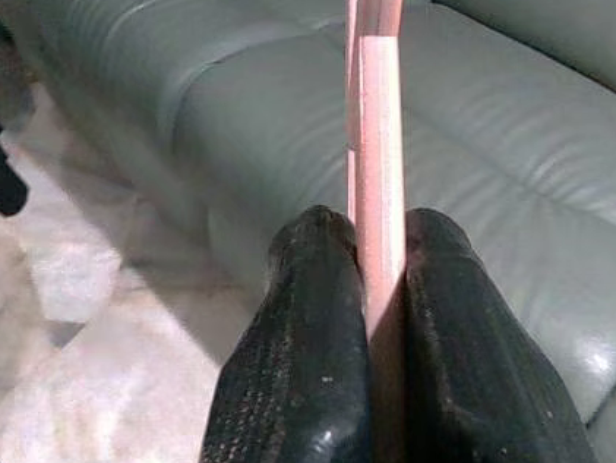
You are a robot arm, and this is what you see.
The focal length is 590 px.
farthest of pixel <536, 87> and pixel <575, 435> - pixel <536, 87>
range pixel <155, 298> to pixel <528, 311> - 611 mm
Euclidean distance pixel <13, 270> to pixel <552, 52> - 894 mm
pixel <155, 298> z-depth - 948 mm
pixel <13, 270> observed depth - 958 mm
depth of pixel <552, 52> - 847 mm
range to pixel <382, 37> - 88 mm
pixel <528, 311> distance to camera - 517 mm
